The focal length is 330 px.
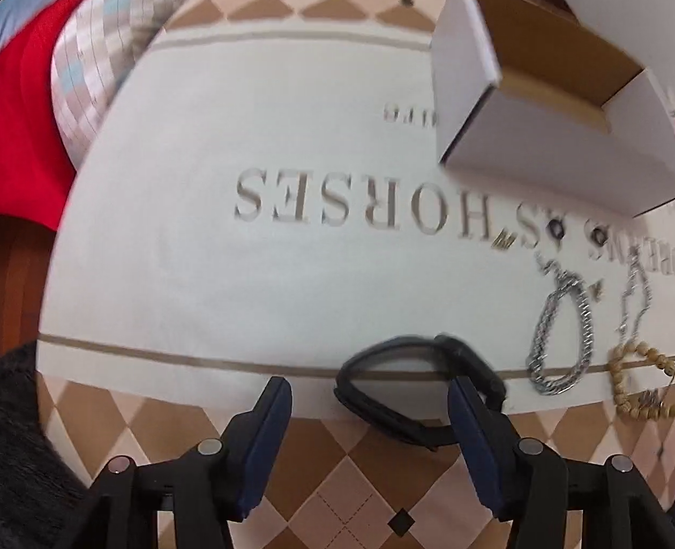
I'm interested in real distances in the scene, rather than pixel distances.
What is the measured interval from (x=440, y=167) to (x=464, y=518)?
0.675ft

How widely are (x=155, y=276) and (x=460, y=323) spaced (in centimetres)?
16.5

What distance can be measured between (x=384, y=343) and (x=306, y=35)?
0.224 m

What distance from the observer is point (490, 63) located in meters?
0.111

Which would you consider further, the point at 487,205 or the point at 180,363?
the point at 487,205

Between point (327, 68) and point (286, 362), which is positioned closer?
point (286, 362)

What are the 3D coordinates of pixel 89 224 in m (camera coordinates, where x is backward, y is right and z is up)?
(-0.163, -0.158, 0.034)

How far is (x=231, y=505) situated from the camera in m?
0.060

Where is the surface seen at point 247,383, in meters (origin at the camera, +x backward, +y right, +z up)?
(-0.150, -0.045, -0.052)

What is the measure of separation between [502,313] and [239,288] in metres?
0.140

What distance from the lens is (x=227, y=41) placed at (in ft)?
0.645

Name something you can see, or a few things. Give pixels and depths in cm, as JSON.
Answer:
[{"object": "counter", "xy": [162, 265], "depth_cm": 16.0}]

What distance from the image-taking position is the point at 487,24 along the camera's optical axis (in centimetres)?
16.8

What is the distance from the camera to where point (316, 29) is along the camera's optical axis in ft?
0.662

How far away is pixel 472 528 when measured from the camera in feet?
0.447

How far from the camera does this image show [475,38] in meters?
0.117

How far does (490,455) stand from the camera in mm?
69
